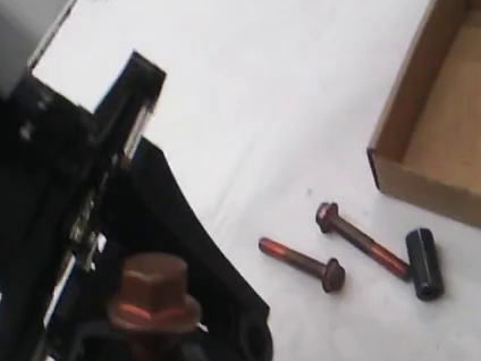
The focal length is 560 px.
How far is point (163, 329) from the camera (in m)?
0.102
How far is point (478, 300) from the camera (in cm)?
27.1
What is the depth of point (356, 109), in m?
0.357
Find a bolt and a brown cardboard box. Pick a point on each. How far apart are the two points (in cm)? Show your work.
Bolt: at (331, 275), depth ≈ 31.3 cm
Brown cardboard box: at (442, 152), depth ≈ 30.8 cm
Gap across the image ≈ 8.9 cm
Depth gap = 31.3 − 30.8 = 0.5 cm
Distance = √(gap across the image² + depth gap²) = √(8.9² + 0.5²) = 8.9 cm
